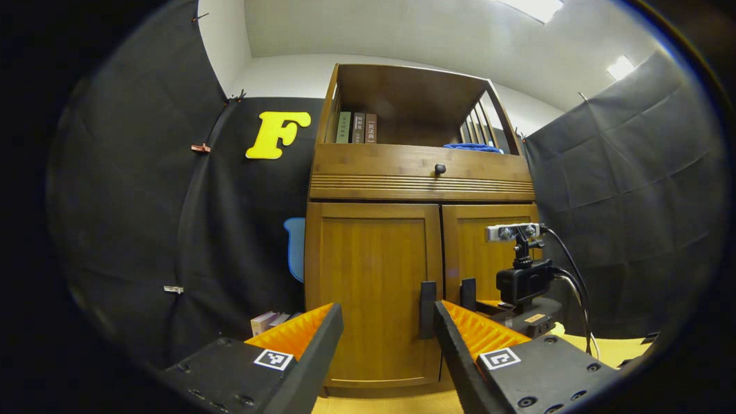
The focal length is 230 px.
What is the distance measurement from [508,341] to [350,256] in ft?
1.230

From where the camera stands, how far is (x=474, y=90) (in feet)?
2.350

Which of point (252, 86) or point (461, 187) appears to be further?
point (252, 86)

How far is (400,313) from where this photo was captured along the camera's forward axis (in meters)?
0.410

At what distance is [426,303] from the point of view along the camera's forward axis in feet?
1.294

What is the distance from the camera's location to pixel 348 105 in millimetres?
859

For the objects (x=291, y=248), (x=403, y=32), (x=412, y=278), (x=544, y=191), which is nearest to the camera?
(x=412, y=278)

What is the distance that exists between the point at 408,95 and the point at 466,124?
0.338 m

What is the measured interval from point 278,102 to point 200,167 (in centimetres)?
59.2

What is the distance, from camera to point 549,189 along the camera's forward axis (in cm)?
100.9

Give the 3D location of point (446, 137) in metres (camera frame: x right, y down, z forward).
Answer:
(0.368, -0.369, 0.947)

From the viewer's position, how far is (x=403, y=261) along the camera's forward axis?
43.4cm

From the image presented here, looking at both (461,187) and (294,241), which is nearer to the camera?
(461,187)

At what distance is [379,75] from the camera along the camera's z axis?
0.710 metres

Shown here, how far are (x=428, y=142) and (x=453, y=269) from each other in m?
0.694

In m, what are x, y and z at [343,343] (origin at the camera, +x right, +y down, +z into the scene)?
(-0.058, 0.330, 0.388)

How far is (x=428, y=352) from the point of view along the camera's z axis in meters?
0.383

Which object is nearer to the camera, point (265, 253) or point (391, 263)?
point (391, 263)

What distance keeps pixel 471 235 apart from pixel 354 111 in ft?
2.526

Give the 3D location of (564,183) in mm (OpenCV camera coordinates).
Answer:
(1131, -141, 901)

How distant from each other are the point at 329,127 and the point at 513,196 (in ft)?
1.895

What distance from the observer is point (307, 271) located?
1.361 feet

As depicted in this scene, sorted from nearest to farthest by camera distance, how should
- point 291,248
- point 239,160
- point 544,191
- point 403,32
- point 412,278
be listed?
point 412,278 → point 291,248 → point 239,160 → point 544,191 → point 403,32
